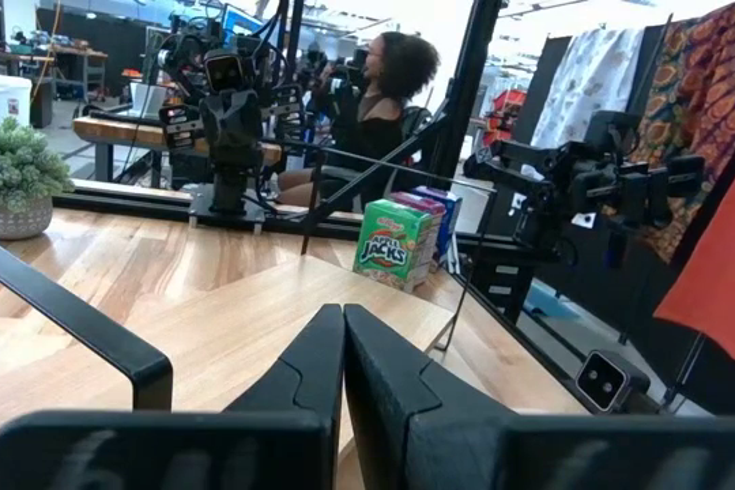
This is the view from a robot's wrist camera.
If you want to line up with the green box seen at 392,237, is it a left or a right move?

I'd say right.

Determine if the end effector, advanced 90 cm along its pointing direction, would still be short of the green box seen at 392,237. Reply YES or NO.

NO

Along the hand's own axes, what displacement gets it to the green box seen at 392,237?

Shift 9.5 cm right, 11.7 cm down and 41.9 cm forward.

